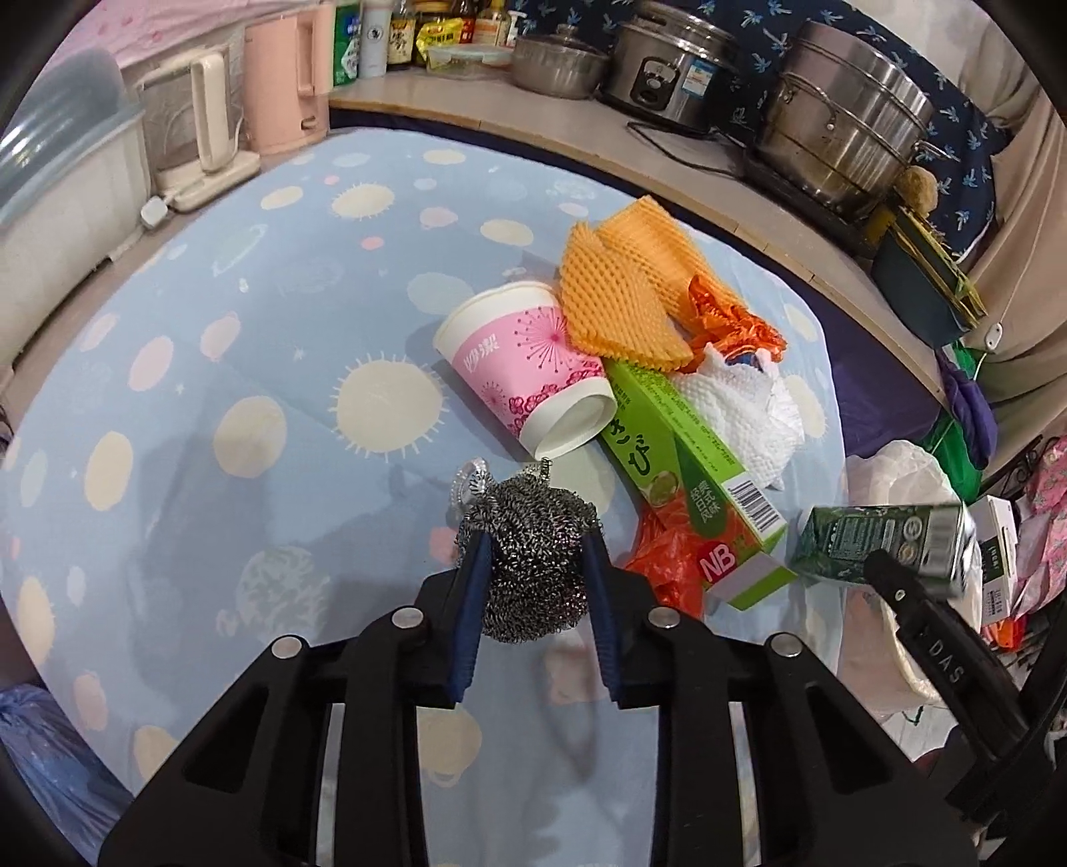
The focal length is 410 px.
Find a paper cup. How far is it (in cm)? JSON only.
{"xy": [505, 341], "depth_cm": 20.0}
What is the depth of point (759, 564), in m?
0.15
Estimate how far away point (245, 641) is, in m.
0.14
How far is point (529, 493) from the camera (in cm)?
13.7
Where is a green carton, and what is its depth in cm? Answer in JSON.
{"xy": [665, 447], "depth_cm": 19.1}
